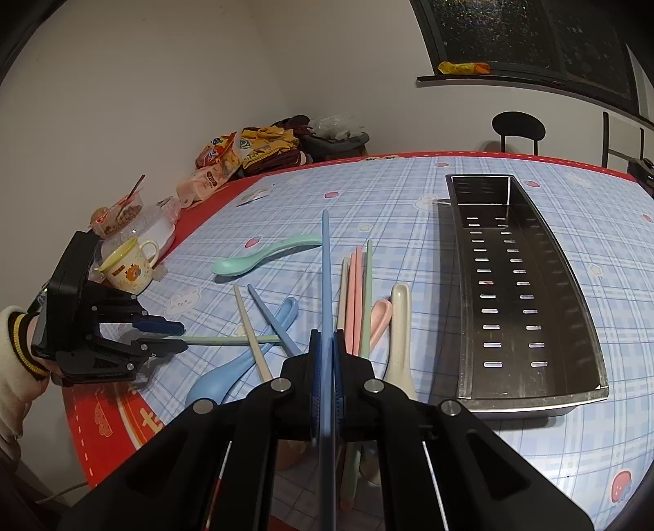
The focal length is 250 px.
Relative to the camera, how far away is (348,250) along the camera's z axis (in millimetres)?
286

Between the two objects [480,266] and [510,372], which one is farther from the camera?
[480,266]

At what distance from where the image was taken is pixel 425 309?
191 mm

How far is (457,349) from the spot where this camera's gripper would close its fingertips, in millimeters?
97

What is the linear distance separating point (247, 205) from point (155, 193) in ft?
1.515

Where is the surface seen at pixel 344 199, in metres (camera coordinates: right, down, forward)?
(0.032, -0.118, 0.398)

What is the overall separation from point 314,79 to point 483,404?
1455 mm

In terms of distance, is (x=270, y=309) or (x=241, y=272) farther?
(x=241, y=272)

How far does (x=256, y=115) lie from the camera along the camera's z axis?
1.049 meters

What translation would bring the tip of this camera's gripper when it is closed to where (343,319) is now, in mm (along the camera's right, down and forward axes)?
(13, 1, 68)

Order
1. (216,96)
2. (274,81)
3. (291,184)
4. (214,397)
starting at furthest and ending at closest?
1. (274,81)
2. (216,96)
3. (291,184)
4. (214,397)

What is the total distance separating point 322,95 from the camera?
110.0cm

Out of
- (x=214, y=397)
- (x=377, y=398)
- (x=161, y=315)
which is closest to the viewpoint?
(x=377, y=398)

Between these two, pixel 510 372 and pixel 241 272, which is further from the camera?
pixel 241 272

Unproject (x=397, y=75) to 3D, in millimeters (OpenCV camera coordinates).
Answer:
(344, -933, 890)

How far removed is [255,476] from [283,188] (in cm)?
55.6

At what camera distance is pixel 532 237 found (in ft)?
0.617

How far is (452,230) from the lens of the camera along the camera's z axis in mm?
257

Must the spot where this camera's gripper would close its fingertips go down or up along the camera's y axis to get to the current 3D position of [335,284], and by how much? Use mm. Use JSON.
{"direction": "up", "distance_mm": 23}

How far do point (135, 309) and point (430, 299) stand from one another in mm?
297

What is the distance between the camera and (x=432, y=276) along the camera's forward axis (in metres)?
0.216

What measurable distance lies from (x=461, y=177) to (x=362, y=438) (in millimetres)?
308

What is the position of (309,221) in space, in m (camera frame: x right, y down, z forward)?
(-0.024, -0.074, 0.369)

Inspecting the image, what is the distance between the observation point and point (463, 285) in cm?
14.6

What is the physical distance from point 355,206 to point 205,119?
87.4 centimetres

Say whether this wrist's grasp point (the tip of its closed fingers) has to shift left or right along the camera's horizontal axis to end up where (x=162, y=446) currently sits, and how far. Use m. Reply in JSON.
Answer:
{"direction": "left", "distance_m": 0.046}

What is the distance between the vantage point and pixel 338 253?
0.285 metres
